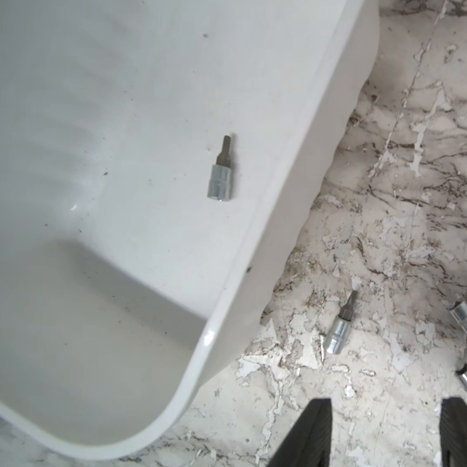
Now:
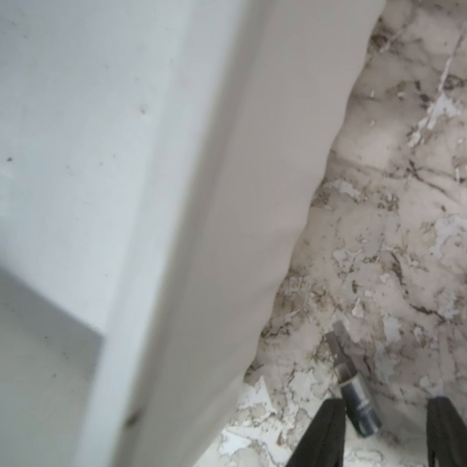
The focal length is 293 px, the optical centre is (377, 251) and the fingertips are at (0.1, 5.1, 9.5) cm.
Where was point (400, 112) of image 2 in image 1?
[364, 158]
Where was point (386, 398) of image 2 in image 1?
[352, 328]
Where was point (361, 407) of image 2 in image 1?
[339, 333]
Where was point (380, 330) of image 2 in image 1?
[349, 284]
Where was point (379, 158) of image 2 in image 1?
[352, 183]
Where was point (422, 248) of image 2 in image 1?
[375, 235]
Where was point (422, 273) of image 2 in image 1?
[375, 249]
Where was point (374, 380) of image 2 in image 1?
[343, 317]
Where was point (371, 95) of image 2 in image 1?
[348, 148]
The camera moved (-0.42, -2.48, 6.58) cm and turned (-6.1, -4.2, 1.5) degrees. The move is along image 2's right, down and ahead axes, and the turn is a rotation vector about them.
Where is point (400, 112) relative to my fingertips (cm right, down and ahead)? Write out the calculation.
Same point in image 1: (364, 158)
Lens distortion: small, but non-square pixels can throw off triangulation
Depth by eye ~ 8.8 cm
Right of the camera ~ 0.7 cm
Down from the camera ~ -3.9 cm
From the fingertips = (right, down, depth) - fingertips = (0.7, -3.9, 8.8) - (0.1, 5.1, 9.5) = (0.6, -9.0, -0.7) cm
Would closing now pinch that exact spot? no
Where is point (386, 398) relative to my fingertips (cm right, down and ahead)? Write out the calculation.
Same point in image 1: (352, 328)
Lens distortion: small
Corrected for the turn = (352, 328) rotated by (6.1, 4.2, -1.5) degrees = (375, 296)
Shift in y = 296 - 398 = -102 px
Pixels from centre = 296 - 251 = 45 px
Depth = (focal length * move down - pixels from centre * move ahead) / shift = (293 * (-2.48) - 45 * 6.58) / (-102) = (-726.64 - 296.1) / (-102) = -1022.74 / (-102) = 10.0 cm
Right of the camera ~ 0.3 cm
Down from the camera ~ 4.7 cm
From the fingertips = (right, down, depth) - fingertips = (0.3, 4.7, 10.0) - (0.1, 5.1, 9.5) = (0.2, -0.4, 0.5) cm
Would closing now pinch that exact spot? maybe
